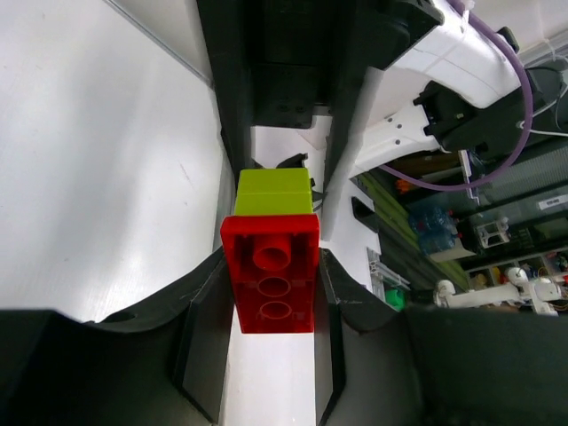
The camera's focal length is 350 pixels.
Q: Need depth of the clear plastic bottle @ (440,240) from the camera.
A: Approx. 4367 mm.
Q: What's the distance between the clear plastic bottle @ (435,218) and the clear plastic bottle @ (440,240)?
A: Approx. 277 mm.
